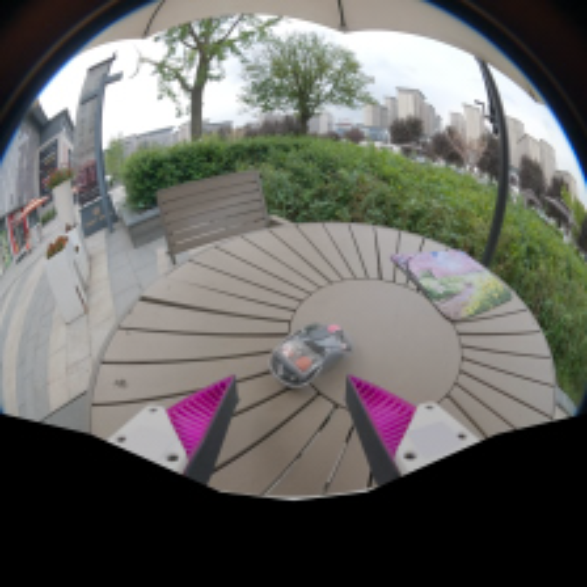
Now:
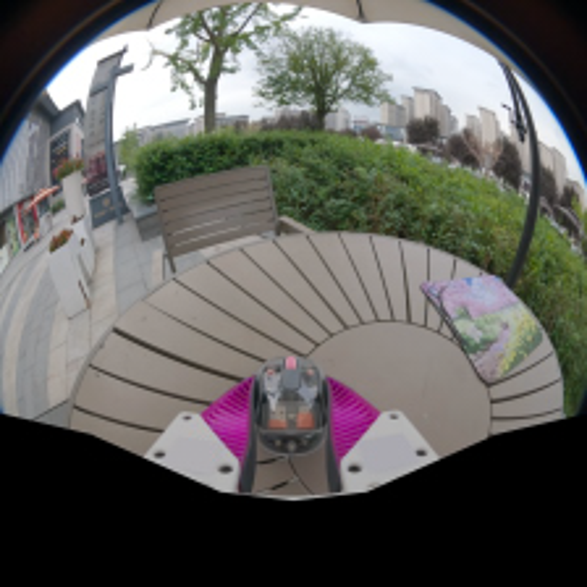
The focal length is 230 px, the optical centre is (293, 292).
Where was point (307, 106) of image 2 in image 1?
[291, 111]
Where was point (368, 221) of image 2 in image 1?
[351, 219]
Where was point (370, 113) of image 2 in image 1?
[353, 116]
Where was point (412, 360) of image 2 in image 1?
[383, 302]
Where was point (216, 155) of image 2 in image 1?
[203, 163]
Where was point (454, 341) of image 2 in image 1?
[419, 292]
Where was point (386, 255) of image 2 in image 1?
[362, 236]
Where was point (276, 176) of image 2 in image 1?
[263, 181]
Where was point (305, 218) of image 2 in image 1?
[292, 219]
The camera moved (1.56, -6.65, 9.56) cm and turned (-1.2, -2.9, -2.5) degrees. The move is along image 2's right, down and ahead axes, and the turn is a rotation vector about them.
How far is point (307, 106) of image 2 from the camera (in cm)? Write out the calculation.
Match in image 1: (291, 111)
Lens distortion: too large to triangulate
Estimated depth ≈ 458.2 cm
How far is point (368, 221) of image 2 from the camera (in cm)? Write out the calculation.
Match in image 1: (351, 219)
Lens distortion: small
With the camera's turn undone = (351, 219) rotated by (1.2, 2.9, 2.5) degrees = (367, 215)
Parallax in y = 215 - 221 = -6 px, too small to triangulate
Estimated depth ≈ 179.9 cm
